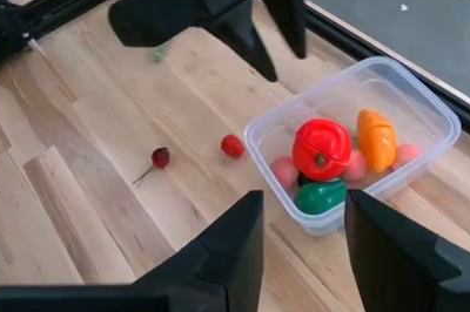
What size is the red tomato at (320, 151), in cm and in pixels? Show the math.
Physical span: about 6.0 cm
Endpoints: (313, 180), (330, 120)
Span in pixels = sqrt((330 - 313)^2 + (180 - 120)^2) = 62 px
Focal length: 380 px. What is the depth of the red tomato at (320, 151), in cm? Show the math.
Depth = focal length * physical span / span in pixels = 380 * 6.0 / 62 = 36.8 cm
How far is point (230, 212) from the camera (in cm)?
8.8
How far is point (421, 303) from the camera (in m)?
0.06
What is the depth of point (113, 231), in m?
0.41
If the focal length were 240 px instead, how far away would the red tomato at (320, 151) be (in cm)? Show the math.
Depth = focal length * physical span / span in pixels = 240 * 6.0 / 62 = 23.2 cm
